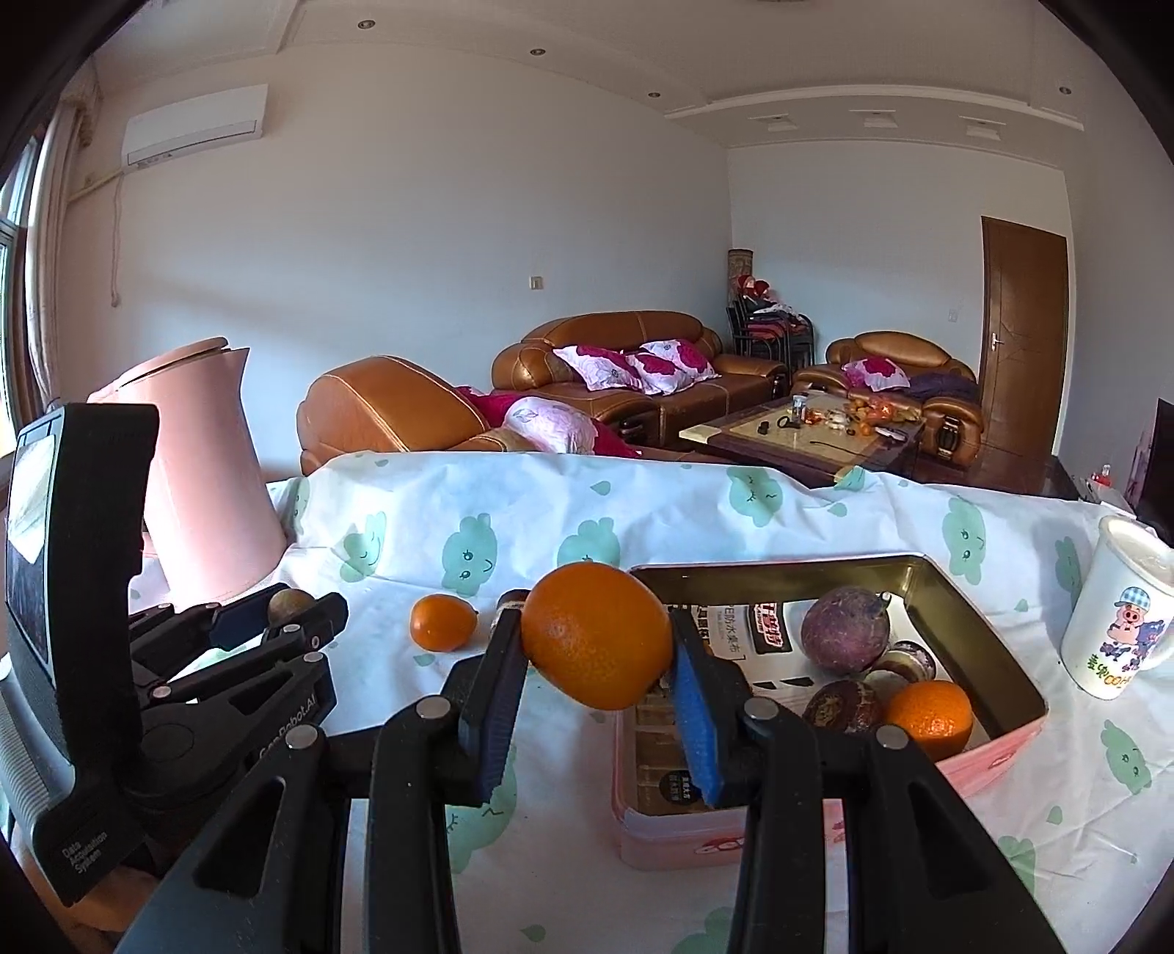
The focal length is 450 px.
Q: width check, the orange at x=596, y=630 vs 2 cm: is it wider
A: Yes
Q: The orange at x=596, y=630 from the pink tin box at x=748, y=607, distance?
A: My estimate is 18.2 cm.
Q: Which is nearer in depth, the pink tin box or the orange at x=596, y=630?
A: The orange is closer to the camera.
